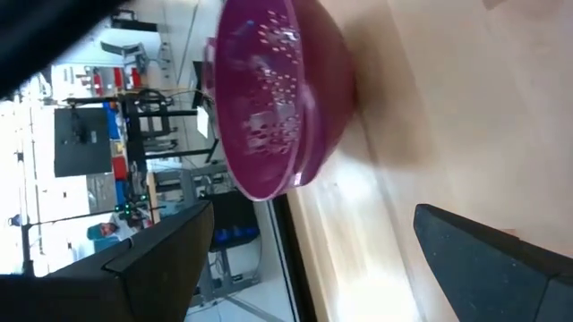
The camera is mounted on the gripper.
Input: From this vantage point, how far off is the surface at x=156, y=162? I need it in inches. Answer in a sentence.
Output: Measured from the camera, the surface at x=156, y=162 is 122.3 in away.
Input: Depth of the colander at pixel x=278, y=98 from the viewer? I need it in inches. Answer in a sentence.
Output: Along the camera's viewing axis, the colander at pixel x=278, y=98 is 9.5 in out.
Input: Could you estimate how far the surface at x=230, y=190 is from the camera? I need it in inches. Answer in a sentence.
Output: Looking through the camera, the surface at x=230, y=190 is about 115.8 in away.
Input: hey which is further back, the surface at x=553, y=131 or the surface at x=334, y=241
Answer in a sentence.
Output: Of the two, the surface at x=553, y=131 and the surface at x=334, y=241, the farther is the surface at x=334, y=241.
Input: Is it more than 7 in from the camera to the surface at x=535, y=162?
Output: no
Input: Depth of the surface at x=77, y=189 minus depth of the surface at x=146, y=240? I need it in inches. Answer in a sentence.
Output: The surface at x=77, y=189 sits deeper in the scene than the surface at x=146, y=240, by 127.5 in.
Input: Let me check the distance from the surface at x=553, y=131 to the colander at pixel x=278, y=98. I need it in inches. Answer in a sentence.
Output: A straight line from the surface at x=553, y=131 to the colander at pixel x=278, y=98 would be 6.9 in long.
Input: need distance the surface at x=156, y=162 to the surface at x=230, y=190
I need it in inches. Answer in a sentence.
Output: Measured in 3D, the distance from the surface at x=156, y=162 to the surface at x=230, y=190 is 35.3 in.
